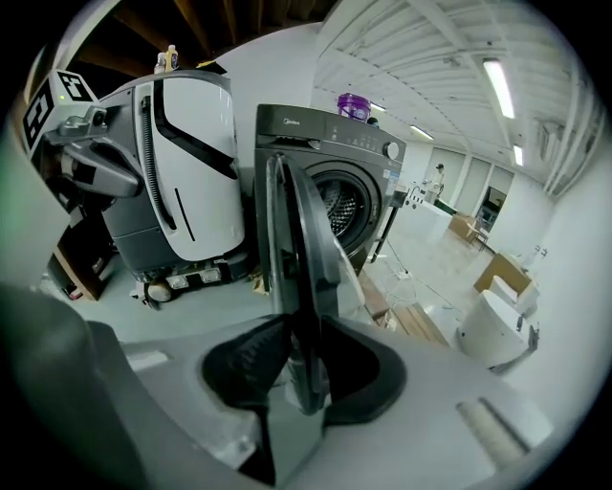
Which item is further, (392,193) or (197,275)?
(197,275)

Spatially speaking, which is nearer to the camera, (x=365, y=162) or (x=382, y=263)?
(x=365, y=162)

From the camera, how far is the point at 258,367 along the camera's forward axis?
6.7 cm

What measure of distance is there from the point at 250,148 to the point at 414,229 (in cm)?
301.1

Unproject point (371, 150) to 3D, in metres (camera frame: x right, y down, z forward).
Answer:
(0.230, -0.340, 0.436)

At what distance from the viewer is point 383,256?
5.654 ft

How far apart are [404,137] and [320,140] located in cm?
630.2

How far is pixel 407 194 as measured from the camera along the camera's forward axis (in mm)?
2620

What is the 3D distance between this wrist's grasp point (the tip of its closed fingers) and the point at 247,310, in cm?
71.4

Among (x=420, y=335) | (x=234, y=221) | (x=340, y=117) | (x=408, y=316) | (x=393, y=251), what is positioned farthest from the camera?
(x=393, y=251)

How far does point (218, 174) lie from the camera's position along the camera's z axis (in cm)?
49.2

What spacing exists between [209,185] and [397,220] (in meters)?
3.168

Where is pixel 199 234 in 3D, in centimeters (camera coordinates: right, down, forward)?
(-47.1, -4.9, 54.8)

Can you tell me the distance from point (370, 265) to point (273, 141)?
151.8cm

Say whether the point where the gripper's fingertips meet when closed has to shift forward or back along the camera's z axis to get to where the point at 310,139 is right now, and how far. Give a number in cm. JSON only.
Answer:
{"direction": "forward", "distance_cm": 27.2}

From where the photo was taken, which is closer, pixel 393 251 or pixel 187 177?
pixel 187 177

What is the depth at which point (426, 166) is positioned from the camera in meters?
3.947

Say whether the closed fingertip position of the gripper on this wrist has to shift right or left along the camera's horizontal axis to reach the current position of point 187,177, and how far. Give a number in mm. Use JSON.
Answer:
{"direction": "left", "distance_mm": 435}

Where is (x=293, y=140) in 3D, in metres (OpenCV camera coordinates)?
(-0.041, -0.316, 0.374)

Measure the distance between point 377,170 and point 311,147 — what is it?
0.893 feet

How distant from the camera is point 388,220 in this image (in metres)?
1.271

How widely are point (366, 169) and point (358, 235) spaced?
311 mm

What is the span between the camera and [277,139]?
365 mm

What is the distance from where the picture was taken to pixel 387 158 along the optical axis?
467 mm

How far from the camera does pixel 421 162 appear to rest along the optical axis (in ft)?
13.280

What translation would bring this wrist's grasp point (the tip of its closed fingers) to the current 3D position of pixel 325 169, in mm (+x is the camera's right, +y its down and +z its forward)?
(69, -308, 343)

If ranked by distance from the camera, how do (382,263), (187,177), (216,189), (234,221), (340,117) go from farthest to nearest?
(382,263), (234,221), (216,189), (187,177), (340,117)
